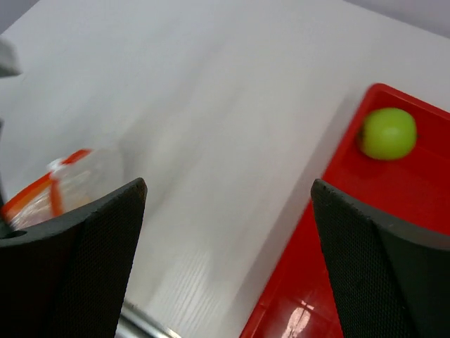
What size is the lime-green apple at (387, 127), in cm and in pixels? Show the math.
Real size ≈ 7.7 cm
Edges: (387, 108), (387, 160)
Size in the image = 160 − 108 = 52 px
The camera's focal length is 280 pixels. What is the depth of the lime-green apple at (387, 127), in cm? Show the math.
Distance from the camera = focal length × real size / size in the image = 280 × 7.7 / 52 = 41.5 cm
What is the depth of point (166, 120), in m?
0.48
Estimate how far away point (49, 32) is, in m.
0.56
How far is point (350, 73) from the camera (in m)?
0.51
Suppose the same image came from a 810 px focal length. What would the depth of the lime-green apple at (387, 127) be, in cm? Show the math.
Distance from the camera = focal length × real size / size in the image = 810 × 7.7 / 52 = 119.9 cm
